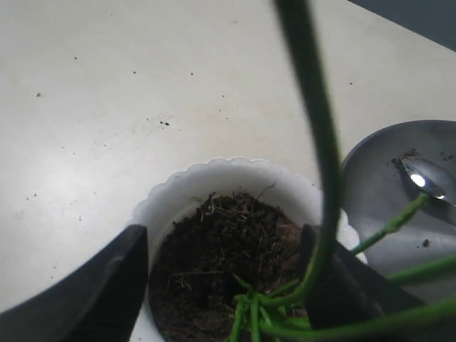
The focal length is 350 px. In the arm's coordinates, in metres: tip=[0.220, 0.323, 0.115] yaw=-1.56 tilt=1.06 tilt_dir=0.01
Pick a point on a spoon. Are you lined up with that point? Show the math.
Spoon: at (427, 179)
Where the gripper would land if lowered straight down: (223, 318)
Offset right in the picture ≈ 0.166 m
Offset up in the picture ≈ 0.120 m
Picture right, in the arm's axes = (cos(yaw), sin(yaw)) = (cos(-1.56), sin(-1.56)) = (0.011, -1.000)
Picture up, in the arm's axes = (-sin(yaw), cos(yaw)) = (1.000, 0.011)
Move = offset right × picture right + offset up × picture up = 0.166 × (0.011, -1.000) + 0.120 × (1.000, 0.011) = (0.122, -0.165) m
New position = tip + move = (0.220, 0.323) + (0.122, -0.165) = (0.342, 0.158) m
Distance to move = √(0.122² + (-0.165)²) = 0.205 m
Lined up (within 0.02 m)? 0.205 ≥ 0.02, so no
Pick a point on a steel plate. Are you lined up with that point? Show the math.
Steel plate: at (377, 185)
Where the gripper would land if lowered straight down: (223, 318)
Offset right in the picture ≈ 0.126 m
Offset up in the picture ≈ 0.117 m
Picture right, in the arm's axes = (cos(yaw), sin(yaw)) = (cos(-1.56), sin(-1.56)) = (0.011, -1.000)
Picture up, in the arm's axes = (-sin(yaw), cos(yaw)) = (1.000, 0.011)
Move = offset right × picture right + offset up × picture up = 0.126 × (0.011, -1.000) + 0.117 × (1.000, 0.011) = (0.118, -0.125) m
New position = tip + move = (0.220, 0.323) + (0.118, -0.125) = (0.338, 0.198) m
Distance to move = √(0.118² + (-0.125)²) = 0.172 m
Lined up (within 0.02 m)? 0.172 ≥ 0.02, so no
